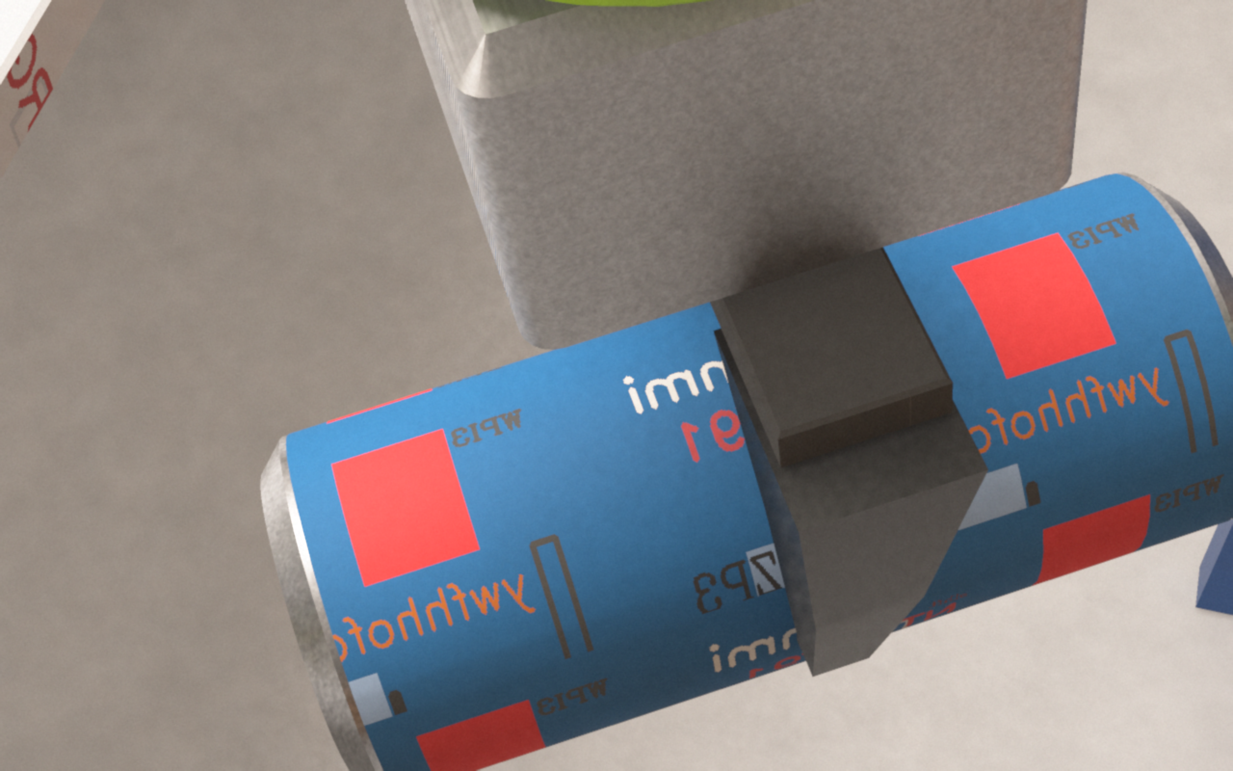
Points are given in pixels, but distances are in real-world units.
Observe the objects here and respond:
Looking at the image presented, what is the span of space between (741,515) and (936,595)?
0.032 m

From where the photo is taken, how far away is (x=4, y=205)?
5.614 feet

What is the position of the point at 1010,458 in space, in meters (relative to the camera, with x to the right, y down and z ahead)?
(0.052, 0.010, 0.260)

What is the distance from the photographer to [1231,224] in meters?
1.673

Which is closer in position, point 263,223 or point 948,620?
point 948,620

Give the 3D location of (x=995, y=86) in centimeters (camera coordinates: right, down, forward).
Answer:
(3.5, -2.8, 18.4)

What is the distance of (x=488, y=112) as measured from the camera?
0.551 feet

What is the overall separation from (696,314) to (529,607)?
1.92 inches

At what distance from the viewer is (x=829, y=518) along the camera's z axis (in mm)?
191

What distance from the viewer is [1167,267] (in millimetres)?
264

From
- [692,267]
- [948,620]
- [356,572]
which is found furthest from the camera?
[948,620]

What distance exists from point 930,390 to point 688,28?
4.6 cm

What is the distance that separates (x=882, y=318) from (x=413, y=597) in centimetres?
8.4

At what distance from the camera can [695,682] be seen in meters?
0.268

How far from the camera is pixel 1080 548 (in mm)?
271

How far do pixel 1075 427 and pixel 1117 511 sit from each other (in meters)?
0.015

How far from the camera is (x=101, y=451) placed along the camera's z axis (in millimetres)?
1559

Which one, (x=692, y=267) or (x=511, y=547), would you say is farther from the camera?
(x=511, y=547)

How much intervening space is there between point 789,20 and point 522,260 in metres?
0.034

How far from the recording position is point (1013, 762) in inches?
54.71

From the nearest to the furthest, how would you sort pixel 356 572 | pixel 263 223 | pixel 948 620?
1. pixel 356 572
2. pixel 948 620
3. pixel 263 223

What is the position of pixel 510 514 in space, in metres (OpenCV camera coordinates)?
(-0.014, 0.017, 0.255)
